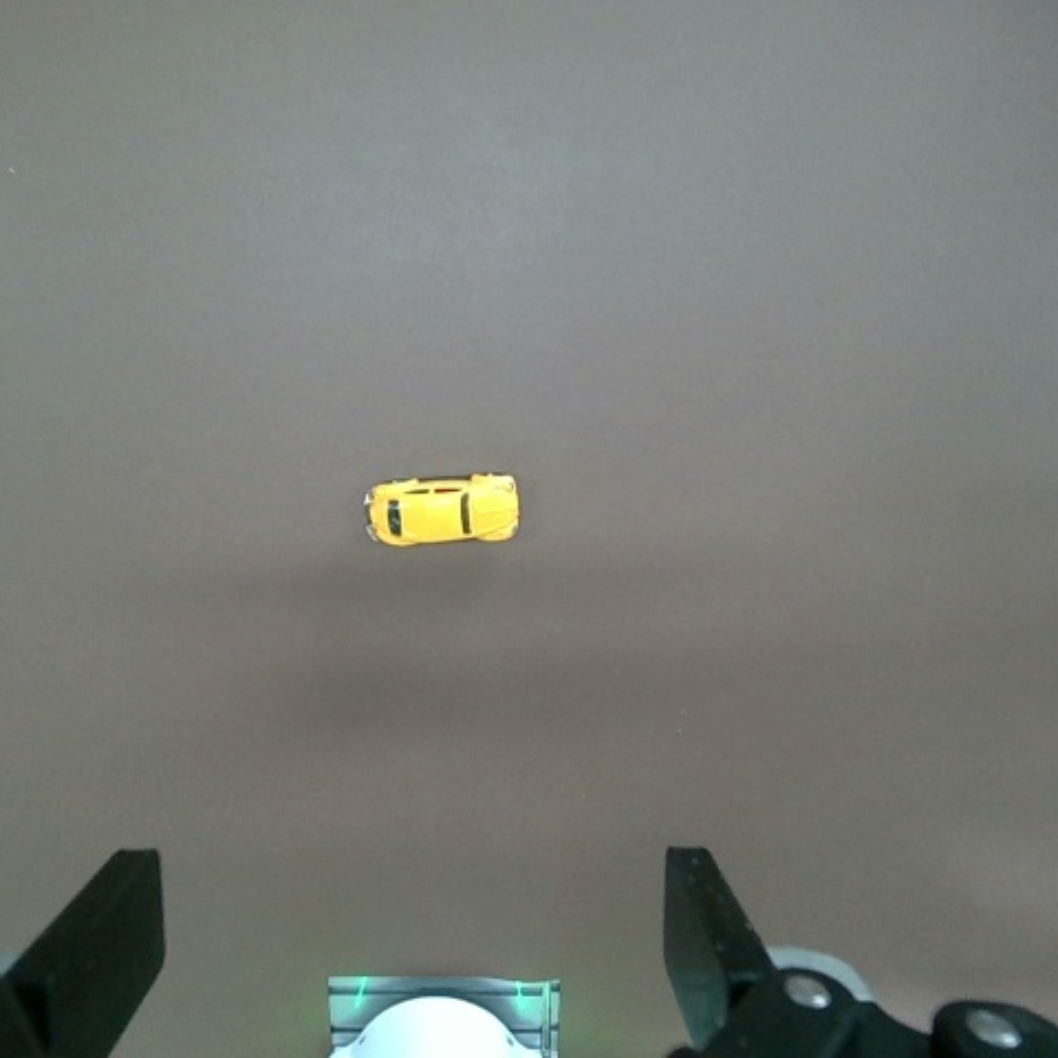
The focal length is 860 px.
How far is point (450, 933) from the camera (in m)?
0.705
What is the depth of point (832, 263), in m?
0.588
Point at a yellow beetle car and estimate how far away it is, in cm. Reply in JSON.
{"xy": [411, 512], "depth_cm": 59.6}
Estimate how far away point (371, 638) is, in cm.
65.0
